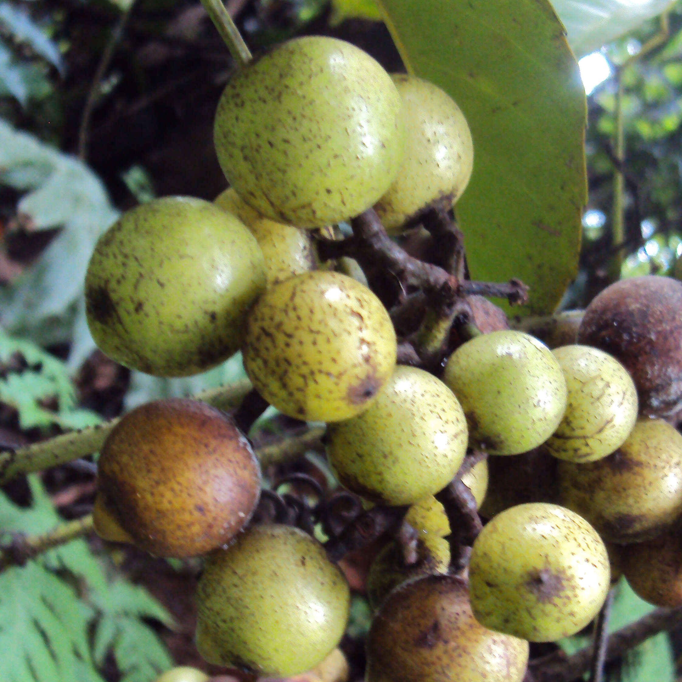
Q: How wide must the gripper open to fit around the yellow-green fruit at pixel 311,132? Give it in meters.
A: 0.025 meters
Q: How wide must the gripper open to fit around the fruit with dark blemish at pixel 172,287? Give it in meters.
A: 0.024 meters
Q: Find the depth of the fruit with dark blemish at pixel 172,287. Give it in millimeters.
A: Somewhere near 135 millimeters.
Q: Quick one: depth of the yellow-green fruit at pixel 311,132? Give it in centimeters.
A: About 13.3 centimeters.
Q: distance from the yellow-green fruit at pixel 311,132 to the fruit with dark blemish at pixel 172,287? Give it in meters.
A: ~0.027 meters
